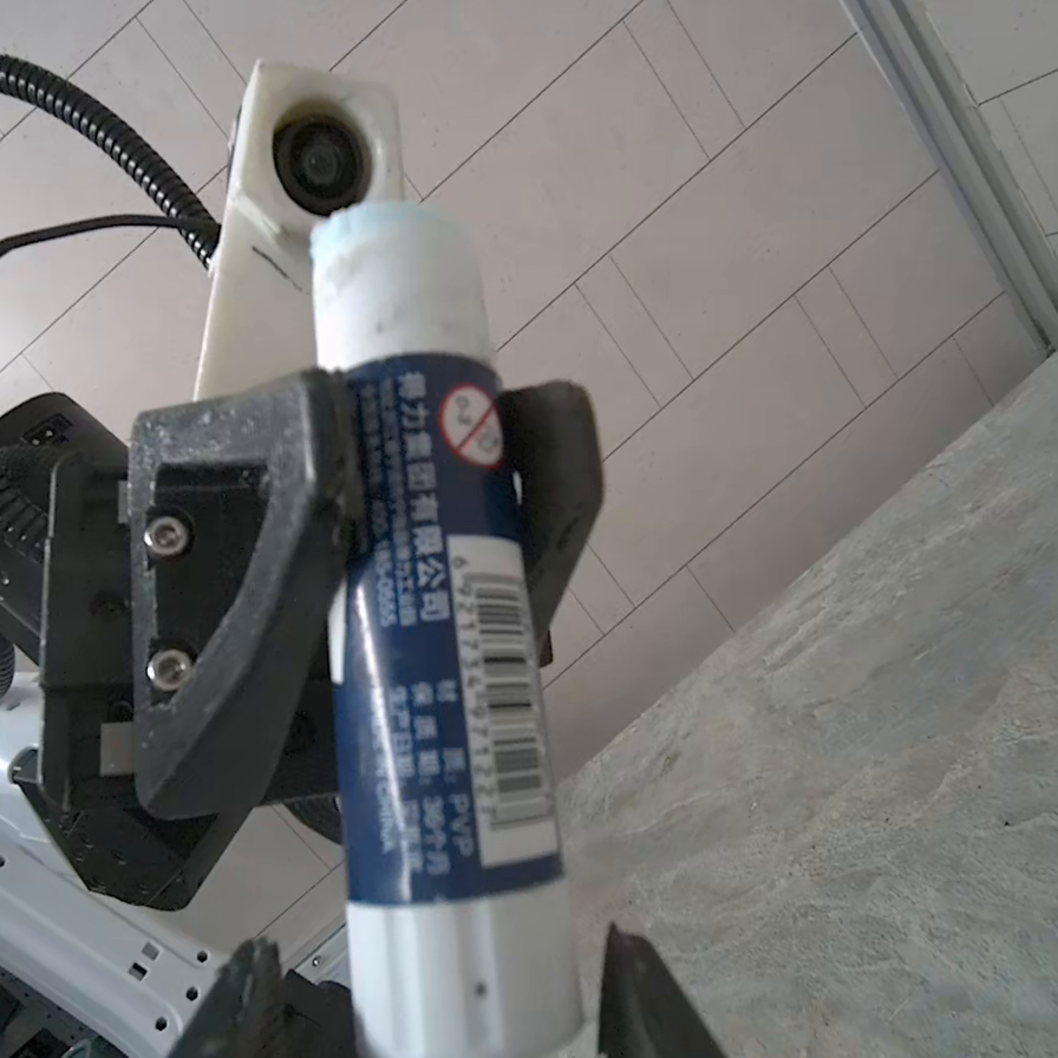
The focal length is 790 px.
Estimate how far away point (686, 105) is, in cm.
67.7
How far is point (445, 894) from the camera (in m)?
0.08
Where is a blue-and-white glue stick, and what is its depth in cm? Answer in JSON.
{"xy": [462, 934], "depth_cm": 8.0}
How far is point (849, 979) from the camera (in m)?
0.39
